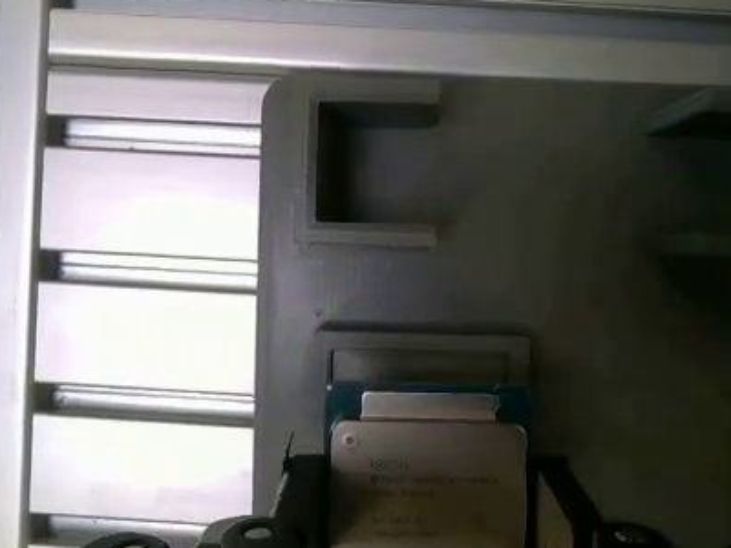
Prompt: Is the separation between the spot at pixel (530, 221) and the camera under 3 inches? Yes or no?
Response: no

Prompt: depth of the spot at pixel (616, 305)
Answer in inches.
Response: approx. 8.0 inches

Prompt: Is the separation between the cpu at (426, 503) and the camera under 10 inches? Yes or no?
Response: yes

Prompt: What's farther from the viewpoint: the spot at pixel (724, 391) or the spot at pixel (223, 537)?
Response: the spot at pixel (724, 391)

